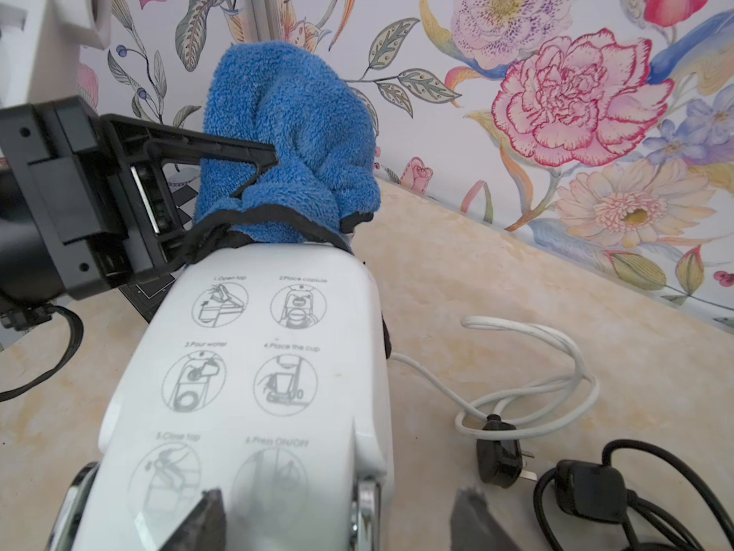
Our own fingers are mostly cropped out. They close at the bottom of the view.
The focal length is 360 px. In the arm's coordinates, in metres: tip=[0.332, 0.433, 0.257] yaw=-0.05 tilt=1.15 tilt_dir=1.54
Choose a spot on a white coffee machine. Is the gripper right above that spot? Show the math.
White coffee machine: pixel (258, 392)
Spot straight below the gripper: (341, 519)
Gap right in the image: about -0.028 m
Gap up in the image: about 0.035 m
Image right, in the arm's axes = (cos(yaw), sin(yaw)) = (cos(-0.05), sin(-0.05)) = (0.999, -0.050)
Image up, in the arm's axes = (-sin(yaw), cos(yaw)) = (0.050, 0.999)
Move = gap right * image right + gap up * image up = -0.028 * (0.999, -0.050) + 0.035 * (0.050, 0.999) = (-0.026, 0.036) m
Target = tip + move = (0.332, 0.433) + (-0.026, 0.036) = (0.306, 0.469) m
Distance to move = sqrt((-0.026)^2 + 0.036^2) = 0.044 m
Lined up (within 0.02 m)? 0.044 >= 0.02, so no
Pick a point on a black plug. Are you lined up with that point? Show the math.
Black plug: pixel (588, 486)
Spot straight below the gripper: (341, 519)
Gap right in the image: about 0.182 m
Gap up in the image: about 0.058 m
Image right, in the arm's axes = (cos(yaw), sin(yaw)) = (cos(-0.05), sin(-0.05)) = (0.999, -0.050)
Image up, in the arm's axes = (-sin(yaw), cos(yaw)) = (0.050, 0.999)
Move = gap right * image right + gap up * image up = 0.182 * (0.999, -0.050) + 0.058 * (0.050, 0.999) = (0.185, 0.049) m
Target = tip + move = (0.332, 0.433) + (0.185, 0.049) = (0.517, 0.482) m
Distance to move = sqrt(0.185^2 + 0.049^2) = 0.191 m
Lined up (within 0.02 m)? 0.191 >= 0.02, so no
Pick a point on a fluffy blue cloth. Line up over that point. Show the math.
Fluffy blue cloth: pixel (292, 145)
Spot straight below the gripper: (341, 519)
Gap right in the image: about -0.024 m
Gap up in the image: about 0.157 m
Image right, in the arm's axes = (cos(yaw), sin(yaw)) = (cos(-0.05), sin(-0.05)) = (0.999, -0.050)
Image up, in the arm's axes = (-sin(yaw), cos(yaw)) = (0.050, 0.999)
Move = gap right * image right + gap up * image up = -0.024 * (0.999, -0.050) + 0.157 * (0.050, 0.999) = (-0.016, 0.158) m
Target = tip + move = (0.332, 0.433) + (-0.016, 0.158) = (0.316, 0.591) m
Distance to move = sqrt((-0.016)^2 + 0.158^2) = 0.159 m
Already lined up (within 0.02 m)? 0.159 >= 0.02, so no
